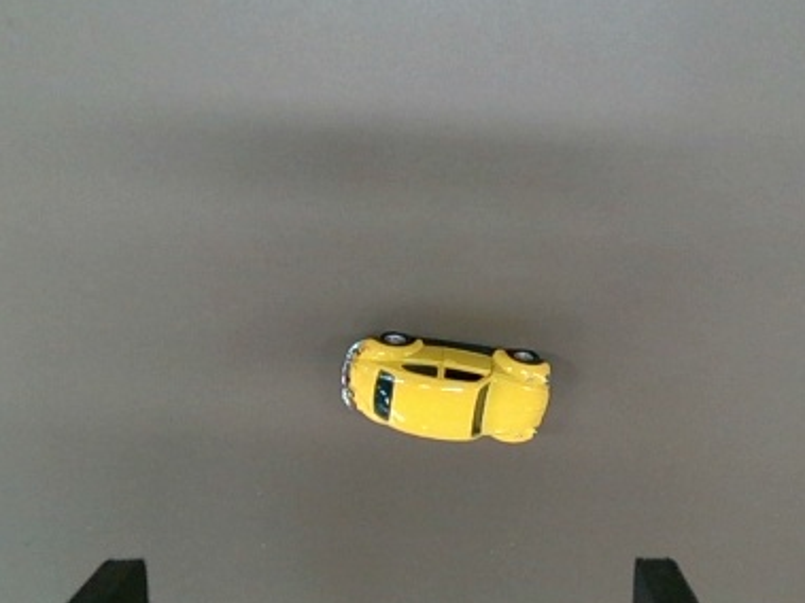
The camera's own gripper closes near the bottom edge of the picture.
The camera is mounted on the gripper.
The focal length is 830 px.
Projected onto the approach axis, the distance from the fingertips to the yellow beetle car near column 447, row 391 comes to 24.7 centimeters.
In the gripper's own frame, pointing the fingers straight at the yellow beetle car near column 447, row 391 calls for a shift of 1.0 centimeters to the right and 2.3 centimeters down.
